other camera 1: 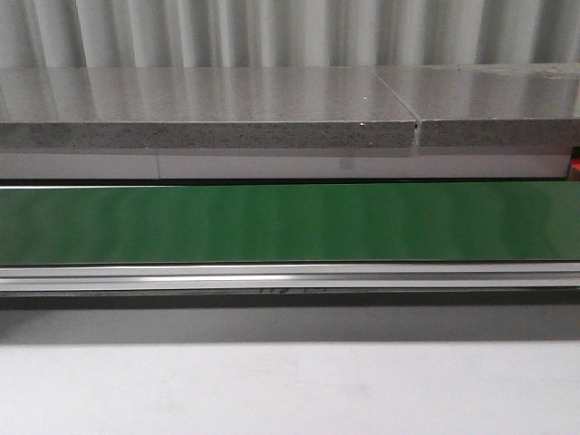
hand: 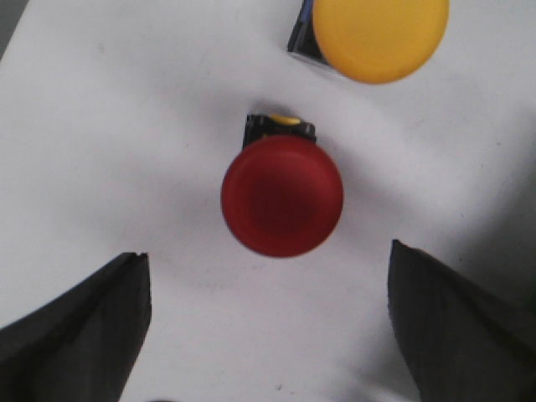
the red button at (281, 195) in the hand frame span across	3.8 centimetres
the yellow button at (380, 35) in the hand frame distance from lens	11.8 centimetres
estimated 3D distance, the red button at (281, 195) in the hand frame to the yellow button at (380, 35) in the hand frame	5.5 centimetres
